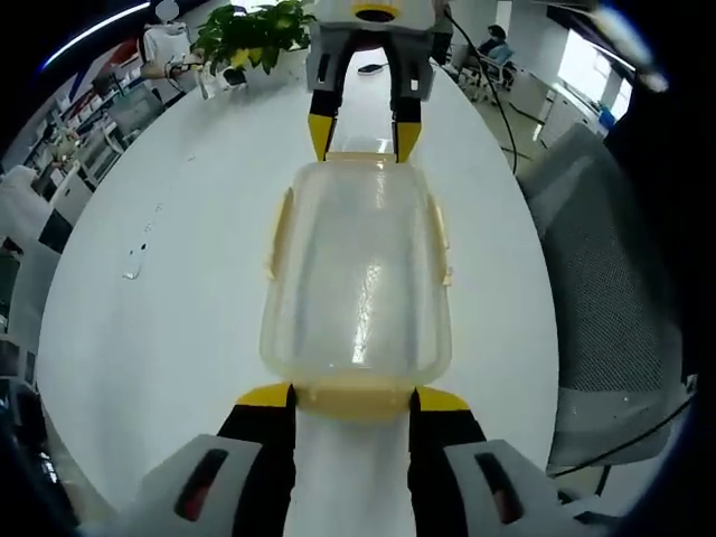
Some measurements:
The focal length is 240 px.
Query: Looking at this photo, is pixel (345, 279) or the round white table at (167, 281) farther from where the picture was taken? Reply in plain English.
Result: Of the pair pixel (345, 279) and the round white table at (167, 281), the one farther out is the round white table at (167, 281).
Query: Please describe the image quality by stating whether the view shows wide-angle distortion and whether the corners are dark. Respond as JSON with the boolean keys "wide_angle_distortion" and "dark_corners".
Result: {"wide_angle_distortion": true, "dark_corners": true}
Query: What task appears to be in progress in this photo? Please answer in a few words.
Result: Two grippers handling a translucent plastic container
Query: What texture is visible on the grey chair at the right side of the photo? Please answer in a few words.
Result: A fine mesh texture
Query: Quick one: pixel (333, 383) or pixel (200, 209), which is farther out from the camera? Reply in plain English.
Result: Depth comparison of pixel (200, 209) and pixel (333, 383): the farther is pixel (200, 209).
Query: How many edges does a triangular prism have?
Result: A triangular prism has nine edges.
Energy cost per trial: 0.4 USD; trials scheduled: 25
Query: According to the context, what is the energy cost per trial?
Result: The energy cost per trial is 0.4 USD.
